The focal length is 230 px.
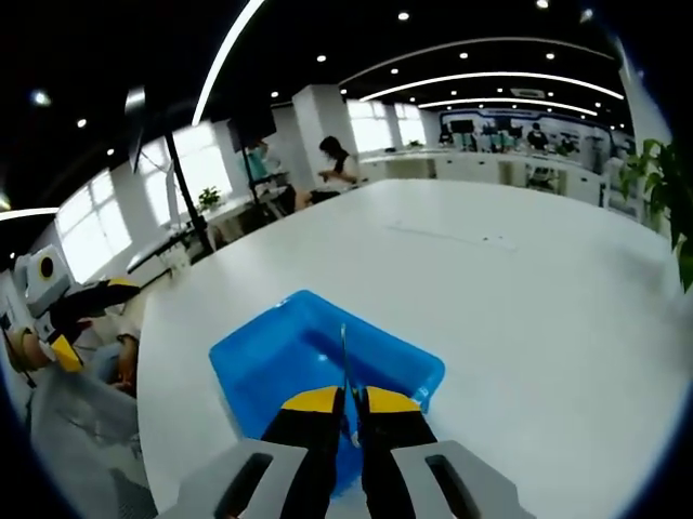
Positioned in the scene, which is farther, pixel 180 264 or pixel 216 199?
pixel 216 199

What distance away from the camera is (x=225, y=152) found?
10.807 feet

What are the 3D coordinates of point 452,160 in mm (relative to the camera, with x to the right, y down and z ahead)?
(1146, -1304, 2140)

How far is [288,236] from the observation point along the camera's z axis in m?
0.590

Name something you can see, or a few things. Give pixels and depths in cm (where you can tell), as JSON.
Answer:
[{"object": "container", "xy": [282, 356], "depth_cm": 22.4}, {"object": "tweezers", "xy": [343, 362]}]

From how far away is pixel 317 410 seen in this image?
0.252ft

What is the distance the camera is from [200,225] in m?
0.744

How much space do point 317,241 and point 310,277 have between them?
0.511ft

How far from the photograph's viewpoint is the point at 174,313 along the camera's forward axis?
1.197 ft

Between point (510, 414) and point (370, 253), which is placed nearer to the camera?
point (510, 414)

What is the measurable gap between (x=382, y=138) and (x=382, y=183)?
16.428 feet

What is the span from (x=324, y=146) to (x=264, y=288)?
2062 mm

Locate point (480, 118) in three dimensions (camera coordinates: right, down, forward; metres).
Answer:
(2.945, -3.581, 3.601)

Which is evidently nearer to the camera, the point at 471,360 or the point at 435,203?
the point at 471,360

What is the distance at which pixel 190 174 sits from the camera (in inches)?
117.73

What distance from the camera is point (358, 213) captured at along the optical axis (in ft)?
2.067

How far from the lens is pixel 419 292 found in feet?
0.914

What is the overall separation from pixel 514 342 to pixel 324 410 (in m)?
0.198
